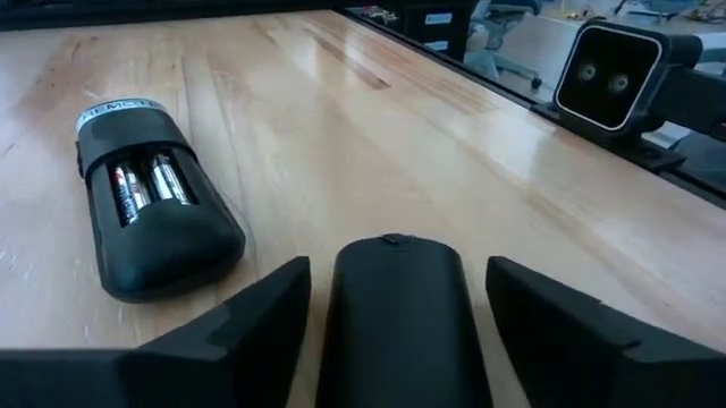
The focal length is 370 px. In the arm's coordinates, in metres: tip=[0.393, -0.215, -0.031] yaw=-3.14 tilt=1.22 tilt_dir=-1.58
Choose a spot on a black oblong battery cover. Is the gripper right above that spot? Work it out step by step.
Black oblong battery cover: at (396, 312)
Where the gripper would land: (400, 271)
Offset right in the picture: about -0.003 m
Offset up in the picture: about -0.021 m
Picture right, in the arm's axes = (cos(yaw), sin(yaw)) = (cos(-3.14), sin(-3.14)) = (-1.000, -0.002)
Picture up, in the arm's axes = (-sin(yaw), cos(yaw)) = (0.002, -1.000)
Move = offset right * picture right + offset up * picture up = -0.003 * (-1.000, -0.002) + (-0.021) * (0.002, -1.000) = (0.003, 0.021) m
Target = tip + move = (0.393, -0.215) + (0.003, 0.021) = (0.396, -0.194) m
Length of the move = sqrt(0.003^2 + 0.021^2) = 0.021 m
Lined up (within 0.02 m)? 0.021 >= 0.02, so no
